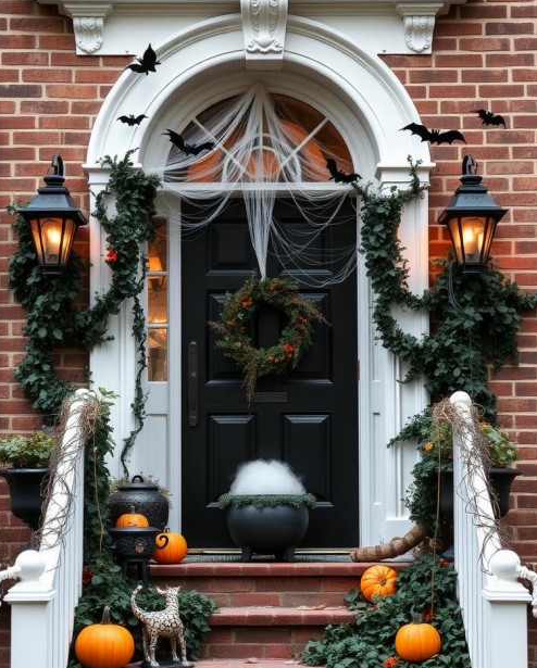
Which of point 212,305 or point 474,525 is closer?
point 474,525

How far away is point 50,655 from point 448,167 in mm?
3232

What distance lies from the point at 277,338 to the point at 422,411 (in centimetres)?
93

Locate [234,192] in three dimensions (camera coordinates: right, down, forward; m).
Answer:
(-0.19, -0.77, 6.57)

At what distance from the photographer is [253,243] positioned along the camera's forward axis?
654 cm

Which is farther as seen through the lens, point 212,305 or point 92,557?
point 212,305

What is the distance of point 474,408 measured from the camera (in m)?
5.56

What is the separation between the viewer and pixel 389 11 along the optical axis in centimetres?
632

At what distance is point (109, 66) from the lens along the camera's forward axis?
20.6ft

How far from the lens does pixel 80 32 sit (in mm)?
6249

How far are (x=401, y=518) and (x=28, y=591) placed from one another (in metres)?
2.24

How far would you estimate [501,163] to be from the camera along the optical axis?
6273mm

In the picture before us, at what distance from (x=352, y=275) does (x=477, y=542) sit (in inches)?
83.1

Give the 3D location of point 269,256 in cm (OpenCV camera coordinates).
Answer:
(0, -43, 665)

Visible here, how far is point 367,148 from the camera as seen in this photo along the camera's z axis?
6504mm

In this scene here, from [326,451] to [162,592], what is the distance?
5.34ft

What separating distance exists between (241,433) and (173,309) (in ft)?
2.58

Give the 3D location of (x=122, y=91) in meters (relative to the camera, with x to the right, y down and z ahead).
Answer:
(-0.76, -1.26, 6.23)

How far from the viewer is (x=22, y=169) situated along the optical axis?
623 cm

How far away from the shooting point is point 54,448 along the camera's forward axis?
17.4 ft

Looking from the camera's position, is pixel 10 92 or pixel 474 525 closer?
pixel 474 525
